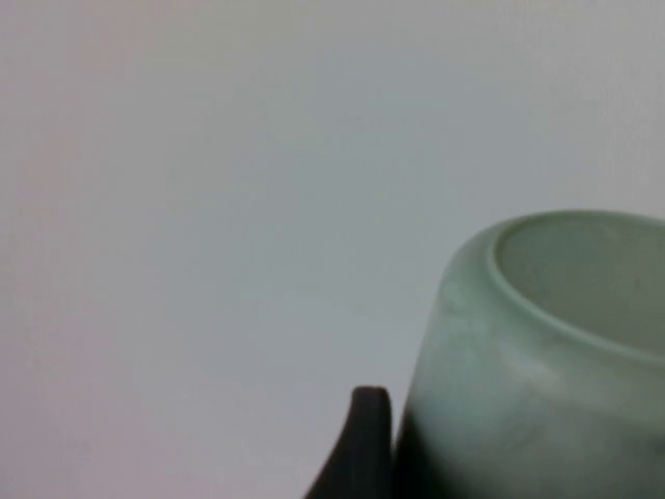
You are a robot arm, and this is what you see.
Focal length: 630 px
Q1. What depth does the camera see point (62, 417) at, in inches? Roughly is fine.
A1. about 21 inches

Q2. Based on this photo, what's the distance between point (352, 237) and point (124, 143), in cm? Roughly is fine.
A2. about 19 centimeters

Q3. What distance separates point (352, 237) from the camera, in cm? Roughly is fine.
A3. about 45 centimeters

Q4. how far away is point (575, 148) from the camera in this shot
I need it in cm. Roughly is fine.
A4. about 41 centimeters

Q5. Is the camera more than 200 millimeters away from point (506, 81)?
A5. yes

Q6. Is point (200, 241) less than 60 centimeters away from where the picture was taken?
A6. yes

